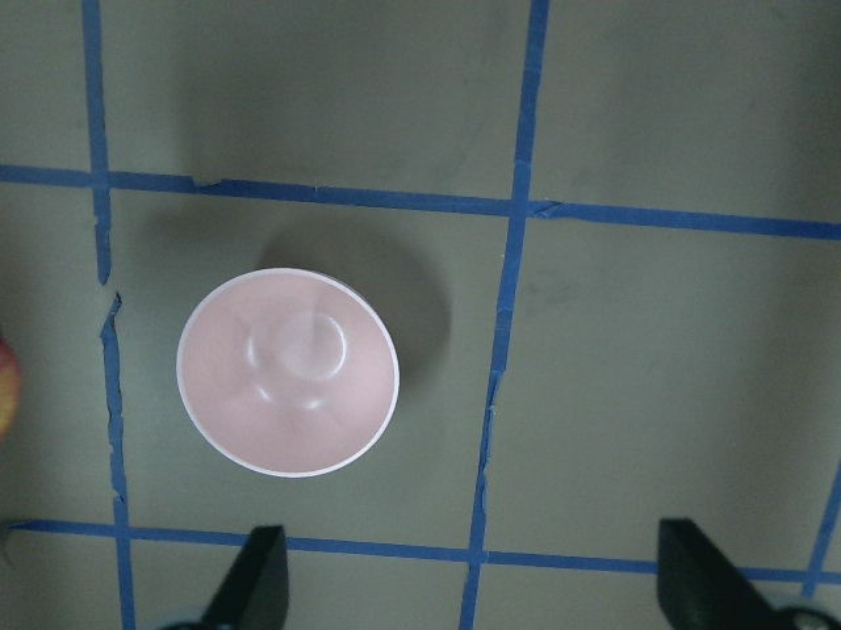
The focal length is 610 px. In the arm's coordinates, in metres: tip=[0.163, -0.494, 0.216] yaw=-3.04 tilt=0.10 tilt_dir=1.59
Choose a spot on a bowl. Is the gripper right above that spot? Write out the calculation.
Bowl: pixel (289, 369)
Spot straight below the gripper: (447, 337)
Error right in the image ≈ -0.099 m
Error up in the image ≈ -0.018 m
Image right, in the arm's axes = (cos(yaw), sin(yaw)) = (cos(-3.04), sin(-3.04)) = (-0.995, -0.101)
Image up, in the arm's axes = (-sin(yaw), cos(yaw)) = (0.101, -0.995)
Move = error right × image right + error up × image up = -0.099 × (-0.995, -0.101) + (-0.018) × (0.101, -0.995) = (0.097, 0.028) m
New position = tip + move = (0.163, -0.494) + (0.097, 0.028) = (0.260, -0.466) m
Length of the move = √(0.097² + 0.028²) = 0.101 m
Lined up (within 0.02 m)? 0.101 ≥ 0.02, so no
